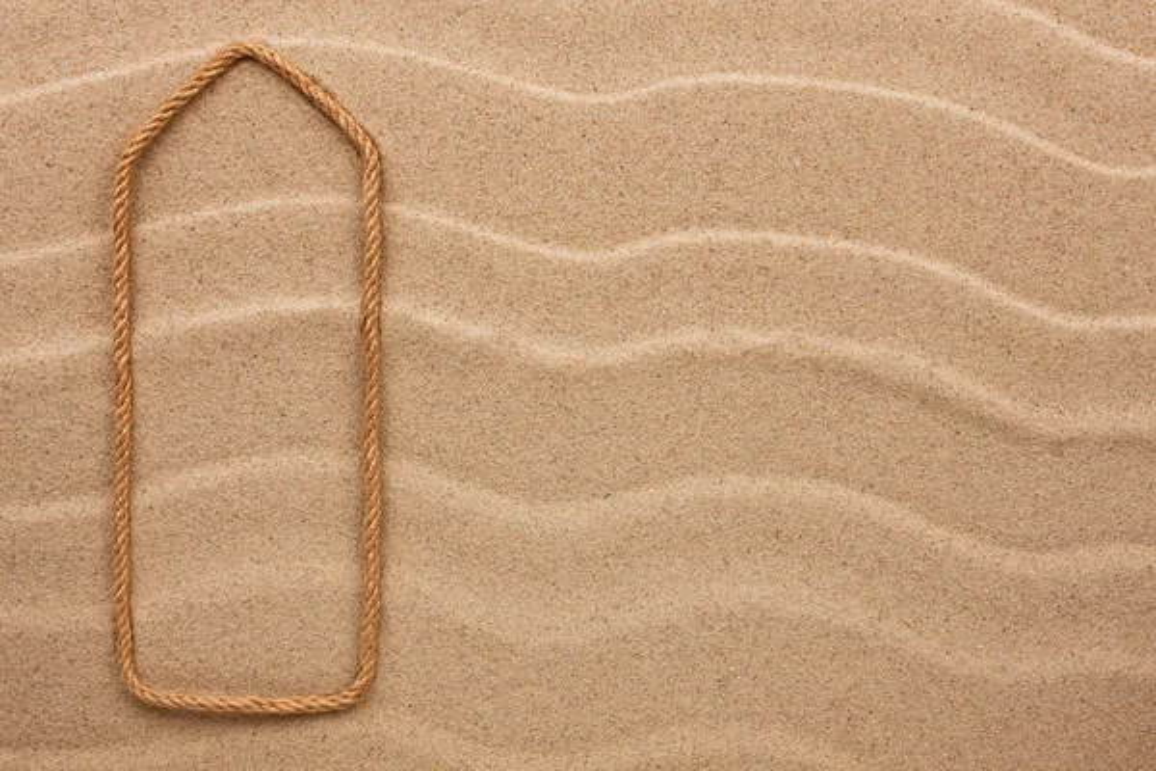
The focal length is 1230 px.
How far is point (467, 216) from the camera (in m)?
0.525
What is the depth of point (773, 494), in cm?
52.9
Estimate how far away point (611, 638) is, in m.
0.526
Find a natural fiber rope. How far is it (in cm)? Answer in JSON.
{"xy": [367, 436], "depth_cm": 51.5}
